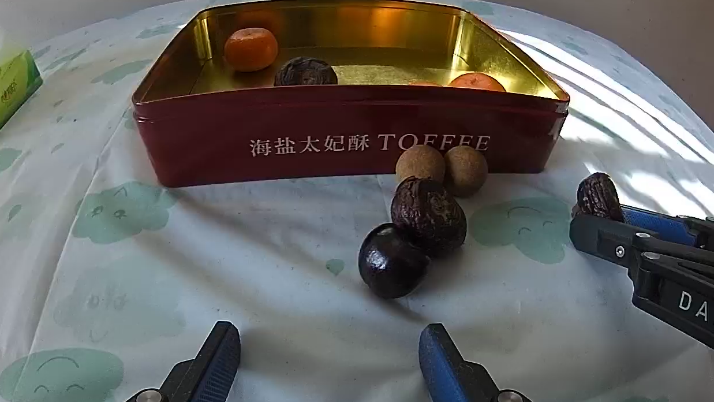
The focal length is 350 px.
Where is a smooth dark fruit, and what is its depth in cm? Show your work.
Pixel: (391, 261)
Edge pixels: (368, 233), (412, 290)
Apparent size = sqrt((412 - 368)^2 + (290 - 233)^2) = 72 px
Actual size: about 2.6 cm
Depth = focal length * actual size / apparent size = 350 * 2.6 / 72 = 12.6 cm
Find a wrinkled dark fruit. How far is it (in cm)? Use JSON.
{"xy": [429, 216], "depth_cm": 13.5}
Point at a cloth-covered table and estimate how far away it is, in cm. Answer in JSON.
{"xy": [37, 249], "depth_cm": 14.6}
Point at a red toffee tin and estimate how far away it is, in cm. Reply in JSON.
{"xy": [326, 145], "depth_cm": 16.5}
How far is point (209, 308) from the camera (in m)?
0.131
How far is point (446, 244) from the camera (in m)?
0.138
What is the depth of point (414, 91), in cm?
14.4
